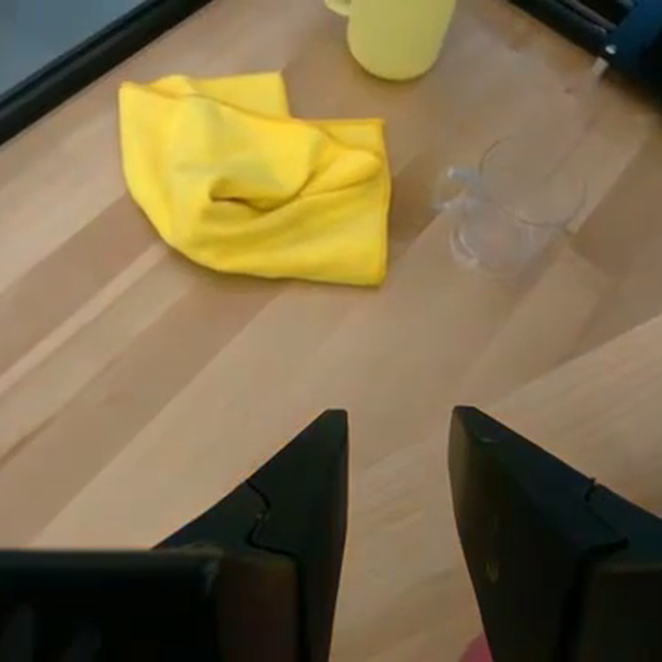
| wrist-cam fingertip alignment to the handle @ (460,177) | Right 9 cm; up 1 cm |
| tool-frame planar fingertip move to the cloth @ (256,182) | Left 7 cm; up 1 cm |
